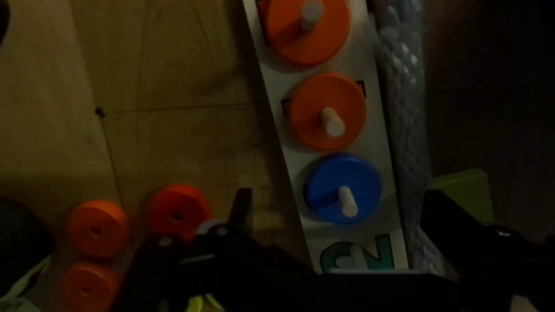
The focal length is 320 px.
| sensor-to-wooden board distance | 15.4 centimetres. |
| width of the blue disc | 3.8 centimetres. |
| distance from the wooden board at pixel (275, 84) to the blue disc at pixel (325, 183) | 5.5 centimetres. |
